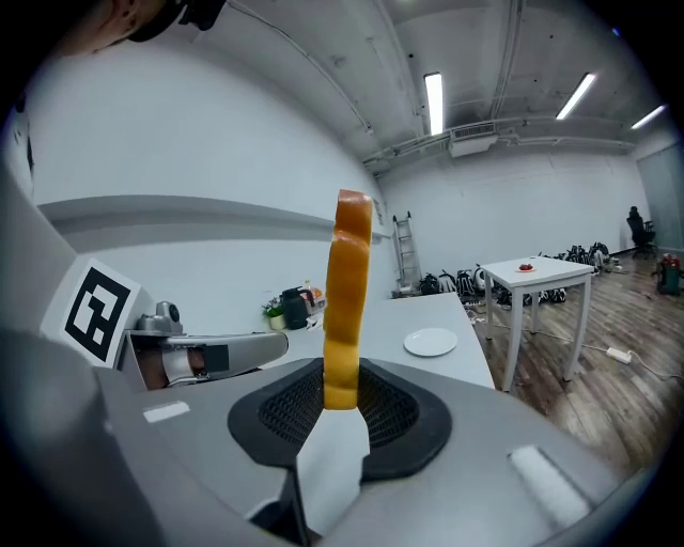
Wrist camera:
**Where along the depth axis is the plate @ (432,343), counting from the camera, in cm? Reply in plain English.**
Somewhere near 39 cm.

**Where along the depth axis is pixel (423,237), counting from the camera, in cm? Reply in plain English.**
Somewhere near 311 cm.

**Where along the depth axis is pixel (236,259), counting from the camera, in cm? Reply in plain English.**
Somewhere near 76 cm.

**Where along the depth axis is pixel (292,241), counting from the camera, in cm? Reply in plain English.**
Somewhere near 114 cm.

**Where along the depth axis is pixel (316,229), counting from the camera, in cm? Reply in plain English.**
Somewhere near 142 cm.

**Where along the depth axis is pixel (431,171), counting from the camera, in cm? Reply in plain English.**
Somewhere near 283 cm.

